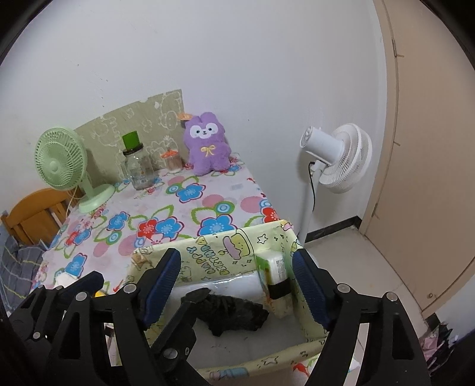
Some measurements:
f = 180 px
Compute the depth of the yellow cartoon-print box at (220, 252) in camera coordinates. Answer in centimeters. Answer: Around 22.0cm.
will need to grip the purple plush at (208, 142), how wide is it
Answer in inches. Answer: About 5.3in, judging by the image.
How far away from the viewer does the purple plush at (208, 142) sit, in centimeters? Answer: About 54.5cm.
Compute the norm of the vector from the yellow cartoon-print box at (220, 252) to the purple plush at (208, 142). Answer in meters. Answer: Just about 0.415m.
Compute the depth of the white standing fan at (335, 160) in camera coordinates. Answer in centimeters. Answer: It's roughly 59.9cm from the lens.
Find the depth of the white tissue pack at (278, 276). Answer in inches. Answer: About 6.9in from the camera.
